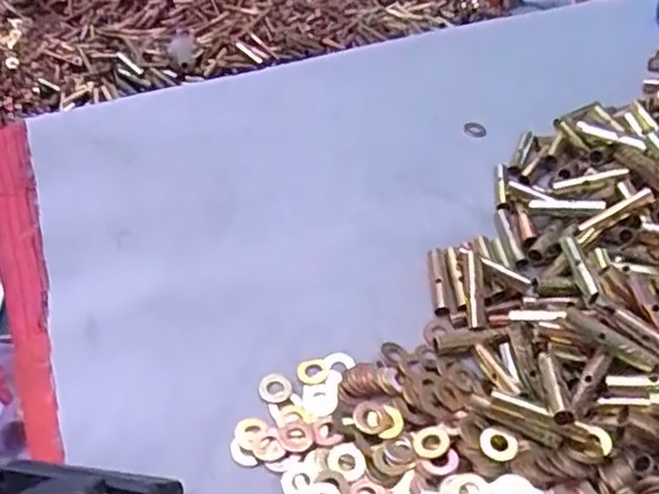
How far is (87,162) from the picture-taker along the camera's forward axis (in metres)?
0.418

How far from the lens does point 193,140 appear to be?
0.446 m

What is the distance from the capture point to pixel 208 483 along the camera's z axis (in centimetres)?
28.2

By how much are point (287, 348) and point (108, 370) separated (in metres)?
0.089

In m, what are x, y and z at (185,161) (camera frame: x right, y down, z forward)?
(-0.094, -0.056, 0.423)

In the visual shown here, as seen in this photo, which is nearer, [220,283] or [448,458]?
[448,458]

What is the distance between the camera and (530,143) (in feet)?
1.513

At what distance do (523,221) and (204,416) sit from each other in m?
0.227

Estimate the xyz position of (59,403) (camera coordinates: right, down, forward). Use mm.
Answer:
(-127, 74, 304)

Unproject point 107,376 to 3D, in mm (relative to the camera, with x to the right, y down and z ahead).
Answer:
(-108, 63, 314)

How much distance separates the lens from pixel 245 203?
392 millimetres

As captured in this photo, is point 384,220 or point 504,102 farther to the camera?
point 504,102

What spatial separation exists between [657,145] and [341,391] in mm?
239

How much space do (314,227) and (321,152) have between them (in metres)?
0.075

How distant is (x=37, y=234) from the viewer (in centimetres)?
38.1

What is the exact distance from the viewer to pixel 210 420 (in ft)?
0.992

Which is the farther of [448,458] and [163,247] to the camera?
[163,247]

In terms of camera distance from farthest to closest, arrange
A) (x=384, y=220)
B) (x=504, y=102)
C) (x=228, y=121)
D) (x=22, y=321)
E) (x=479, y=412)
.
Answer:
1. (x=504, y=102)
2. (x=228, y=121)
3. (x=384, y=220)
4. (x=22, y=321)
5. (x=479, y=412)

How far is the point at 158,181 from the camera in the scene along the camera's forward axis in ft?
1.334

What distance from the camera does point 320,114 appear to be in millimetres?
467

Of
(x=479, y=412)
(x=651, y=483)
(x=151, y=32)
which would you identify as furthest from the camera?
(x=151, y=32)

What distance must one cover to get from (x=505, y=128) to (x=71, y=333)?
0.336 metres
